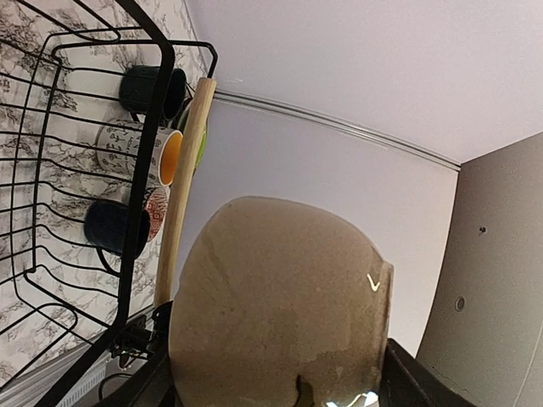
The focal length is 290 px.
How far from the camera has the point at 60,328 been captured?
0.344 meters

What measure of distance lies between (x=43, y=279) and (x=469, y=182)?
2753 mm

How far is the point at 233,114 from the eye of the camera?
3.045 ft

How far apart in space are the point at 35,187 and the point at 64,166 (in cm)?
5.8

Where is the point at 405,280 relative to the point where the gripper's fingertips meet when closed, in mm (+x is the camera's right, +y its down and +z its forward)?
(443, 191, 804)

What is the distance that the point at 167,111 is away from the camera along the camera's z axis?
443mm

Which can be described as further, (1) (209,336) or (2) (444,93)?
(2) (444,93)

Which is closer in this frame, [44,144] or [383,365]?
[383,365]

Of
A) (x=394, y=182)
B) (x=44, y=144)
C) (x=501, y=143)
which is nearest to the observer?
(x=44, y=144)

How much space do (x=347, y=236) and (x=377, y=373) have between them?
0.152ft

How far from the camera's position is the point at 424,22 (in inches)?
15.85

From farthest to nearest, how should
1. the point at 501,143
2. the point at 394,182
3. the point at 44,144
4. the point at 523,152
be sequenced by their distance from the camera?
1. the point at 523,152
2. the point at 394,182
3. the point at 501,143
4. the point at 44,144

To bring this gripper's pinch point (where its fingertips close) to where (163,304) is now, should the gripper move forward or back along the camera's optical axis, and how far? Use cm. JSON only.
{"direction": "forward", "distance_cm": 19.6}

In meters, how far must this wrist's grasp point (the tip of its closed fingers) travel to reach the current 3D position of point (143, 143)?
0.235

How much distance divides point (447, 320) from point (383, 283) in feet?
8.418

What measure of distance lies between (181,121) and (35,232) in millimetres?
376

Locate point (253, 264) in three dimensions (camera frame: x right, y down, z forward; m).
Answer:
(-0.007, 0.016, 0.084)

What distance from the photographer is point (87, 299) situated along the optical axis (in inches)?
16.76

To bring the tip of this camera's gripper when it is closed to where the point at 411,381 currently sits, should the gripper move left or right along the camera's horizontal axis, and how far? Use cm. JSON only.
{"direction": "right", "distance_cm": 3.6}

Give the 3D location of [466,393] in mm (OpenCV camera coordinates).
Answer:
(1436, 1395, 1533)

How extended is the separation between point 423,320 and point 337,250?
1020 mm

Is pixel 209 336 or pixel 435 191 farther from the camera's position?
pixel 435 191

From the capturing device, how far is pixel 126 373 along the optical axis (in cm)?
62.4

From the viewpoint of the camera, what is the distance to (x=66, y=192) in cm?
32.6

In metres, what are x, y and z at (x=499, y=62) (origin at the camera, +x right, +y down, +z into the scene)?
(0.453, -0.299, 0.408)

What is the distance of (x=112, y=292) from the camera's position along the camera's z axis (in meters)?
0.524

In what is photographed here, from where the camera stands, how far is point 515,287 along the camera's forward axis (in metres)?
1.457
